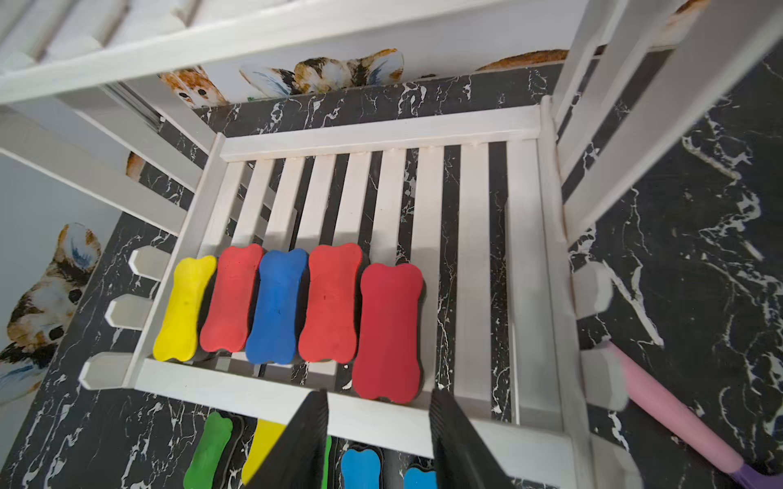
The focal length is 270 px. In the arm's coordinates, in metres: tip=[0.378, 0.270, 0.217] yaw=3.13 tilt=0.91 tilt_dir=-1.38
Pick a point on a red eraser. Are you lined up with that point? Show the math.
Red eraser: at (387, 371)
Spot straight below the gripper: (416, 396)
Offset right in the picture ≈ -0.015 m
Offset up in the picture ≈ 0.012 m
Picture right, in the arm's axes = (cos(yaw), sin(yaw)) = (cos(3.13), sin(3.13)) = (-1.000, 0.012)
Picture up, in the arm's axes = (-sin(yaw), cos(yaw)) = (-0.012, -1.000)
Move = offset right × picture right + offset up × picture up = -0.015 × (-1.000, 0.012) + 0.012 × (-0.012, -1.000) = (0.015, -0.012) m
Goal = tip + move = (0.378, 0.270) + (0.015, -0.012) = (0.393, 0.258) m
Distance to move = √(0.015² + (-0.012)²) = 0.019 m
Lined up (within 0.02 m)? 0.019 < 0.02, so yes
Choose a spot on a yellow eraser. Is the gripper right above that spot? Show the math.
Yellow eraser: at (178, 337)
Spot straight below the gripper: (416, 396)
Offset right in the picture ≈ -0.163 m
Offset up in the picture ≈ 0.031 m
Picture right, in the arm's axes = (cos(yaw), sin(yaw)) = (cos(3.13), sin(3.13)) = (-1.000, 0.012)
Picture up, in the arm's axes = (-sin(yaw), cos(yaw)) = (-0.012, -1.000)
Move = offset right × picture right + offset up × picture up = -0.163 × (-1.000, 0.012) + 0.031 × (-0.012, -1.000) = (0.163, -0.033) m
Goal = tip + move = (0.378, 0.270) + (0.163, -0.033) = (0.541, 0.237) m
Distance to move = √(0.163² + (-0.033)²) = 0.166 m
Lined up (within 0.02 m)? 0.166 ≥ 0.02, so no
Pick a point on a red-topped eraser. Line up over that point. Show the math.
Red-topped eraser: at (327, 340)
Spot straight below the gripper: (416, 396)
Offset right in the picture ≈ -0.051 m
Offset up in the picture ≈ 0.027 m
Picture right, in the arm's axes = (cos(yaw), sin(yaw)) = (cos(3.13), sin(3.13)) = (-1.000, 0.012)
Picture up, in the arm's axes = (-sin(yaw), cos(yaw)) = (-0.012, -1.000)
Move = offset right × picture right + offset up × picture up = -0.051 × (-1.000, 0.012) + 0.027 × (-0.012, -1.000) = (0.051, -0.028) m
Goal = tip + move = (0.378, 0.270) + (0.051, -0.028) = (0.429, 0.242) m
Distance to move = √(0.051² + (-0.028)²) = 0.058 m
Lined up already (within 0.02 m)? 0.058 ≥ 0.02, so no
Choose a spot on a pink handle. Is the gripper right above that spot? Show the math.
Pink handle: at (648, 393)
Spot straight below the gripper: (416, 396)
Offset right in the picture ≈ 0.170 m
Offset up in the picture ≈ 0.000 m
Picture right, in the arm's axes = (cos(yaw), sin(yaw)) = (cos(3.13), sin(3.13)) = (-1.000, 0.012)
Picture up, in the arm's axes = (-sin(yaw), cos(yaw)) = (-0.012, -1.000)
Move = offset right × picture right + offset up × picture up = 0.170 × (-1.000, 0.012) + 0.000 × (-0.012, -1.000) = (-0.170, 0.002) m
Goal = tip + move = (0.378, 0.270) + (-0.170, 0.002) = (0.208, 0.272) m
Distance to move = √((-0.170)² + 0.002²) = 0.170 m
Lined up (within 0.02 m)? 0.170 ≥ 0.02, so no
